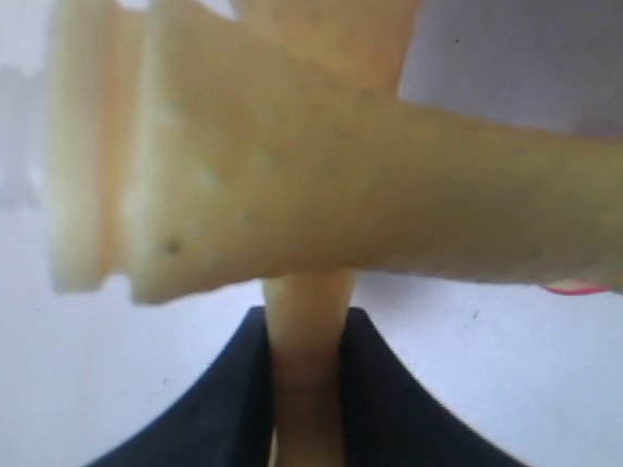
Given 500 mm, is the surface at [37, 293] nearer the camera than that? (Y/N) Y.
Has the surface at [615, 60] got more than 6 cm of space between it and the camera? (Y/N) Y.
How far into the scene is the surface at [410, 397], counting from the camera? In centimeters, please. 8 cm.
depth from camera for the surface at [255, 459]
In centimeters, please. 8 cm.
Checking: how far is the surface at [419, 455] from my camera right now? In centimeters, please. 7 cm.
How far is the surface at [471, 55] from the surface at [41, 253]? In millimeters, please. 176 mm.
